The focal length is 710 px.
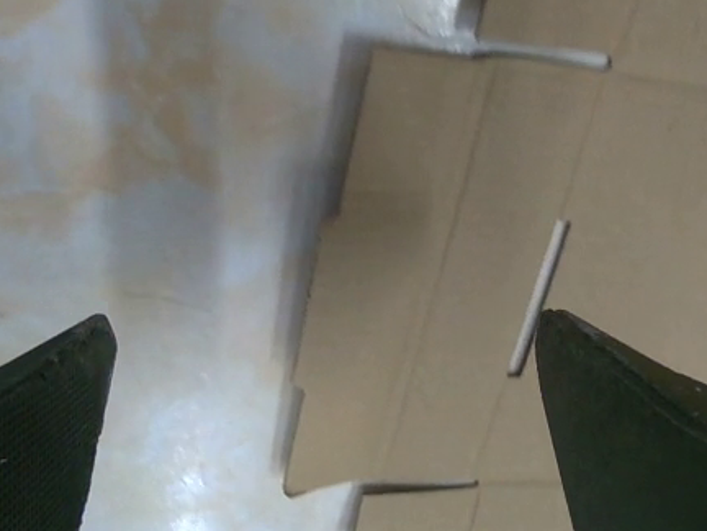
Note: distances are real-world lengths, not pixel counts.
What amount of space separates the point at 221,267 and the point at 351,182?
3.7 cm

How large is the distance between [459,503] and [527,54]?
0.467 ft

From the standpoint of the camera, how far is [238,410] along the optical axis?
19.2cm

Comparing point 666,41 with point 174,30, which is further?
point 666,41

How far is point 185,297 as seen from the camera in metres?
0.172

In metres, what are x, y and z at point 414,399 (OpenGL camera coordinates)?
(0.017, -0.038, -0.205)

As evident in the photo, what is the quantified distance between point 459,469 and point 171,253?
11.6cm

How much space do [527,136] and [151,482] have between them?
137 mm

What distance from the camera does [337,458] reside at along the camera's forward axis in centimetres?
20.9

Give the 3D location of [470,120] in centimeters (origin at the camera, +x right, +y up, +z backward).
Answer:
(2.8, 3.5, -16.8)

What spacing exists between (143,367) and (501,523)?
135 mm

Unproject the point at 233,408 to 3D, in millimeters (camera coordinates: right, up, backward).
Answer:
(-33, -38, -191)

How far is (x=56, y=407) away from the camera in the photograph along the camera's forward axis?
0.112 meters

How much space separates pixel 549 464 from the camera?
233mm

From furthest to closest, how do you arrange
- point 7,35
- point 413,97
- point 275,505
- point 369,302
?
point 275,505, point 369,302, point 413,97, point 7,35

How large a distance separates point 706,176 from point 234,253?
0.423 ft

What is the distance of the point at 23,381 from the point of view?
0.101 m

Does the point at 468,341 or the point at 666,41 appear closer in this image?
the point at 666,41

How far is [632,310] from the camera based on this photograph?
21.0cm

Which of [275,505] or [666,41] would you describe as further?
[275,505]

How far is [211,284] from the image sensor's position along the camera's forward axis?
17.2cm

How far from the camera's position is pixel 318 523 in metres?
0.220

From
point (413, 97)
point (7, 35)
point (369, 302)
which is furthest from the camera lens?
point (369, 302)
